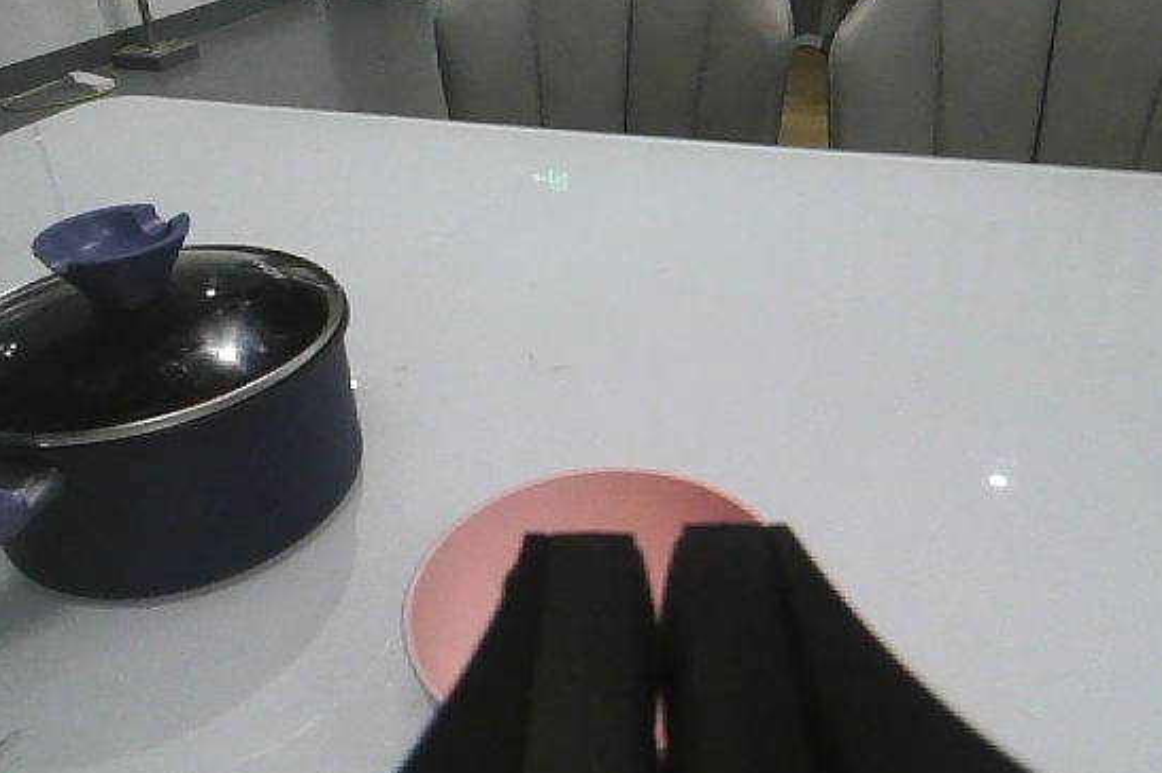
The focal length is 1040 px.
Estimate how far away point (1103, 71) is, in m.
1.18
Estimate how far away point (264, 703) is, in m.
0.39
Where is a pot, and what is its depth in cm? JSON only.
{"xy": [160, 432], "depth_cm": 39.9}
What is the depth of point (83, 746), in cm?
38.0
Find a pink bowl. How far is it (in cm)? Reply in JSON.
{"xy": [453, 599], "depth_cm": 37.3}
